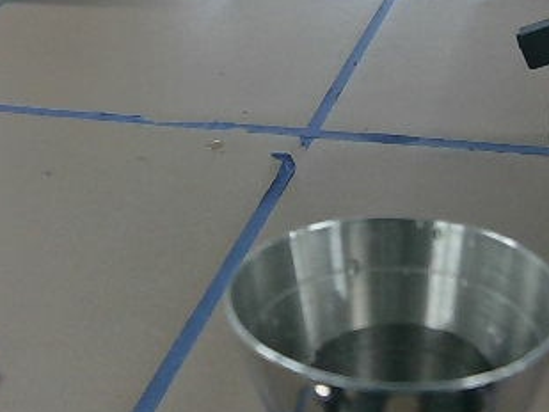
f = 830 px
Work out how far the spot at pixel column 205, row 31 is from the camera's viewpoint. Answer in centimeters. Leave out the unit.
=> 74.4
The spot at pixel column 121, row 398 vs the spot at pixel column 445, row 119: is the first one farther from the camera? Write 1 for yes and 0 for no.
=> 0
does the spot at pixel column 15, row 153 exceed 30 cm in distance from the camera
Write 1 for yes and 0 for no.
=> 1
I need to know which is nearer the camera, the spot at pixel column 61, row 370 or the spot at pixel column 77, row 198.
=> spot at pixel column 61, row 370
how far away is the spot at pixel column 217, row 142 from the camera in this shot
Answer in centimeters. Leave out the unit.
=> 57.6
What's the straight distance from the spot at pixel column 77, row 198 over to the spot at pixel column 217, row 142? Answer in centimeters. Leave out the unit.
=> 10.1
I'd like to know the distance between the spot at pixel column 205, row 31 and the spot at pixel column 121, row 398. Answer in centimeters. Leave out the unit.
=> 42.8
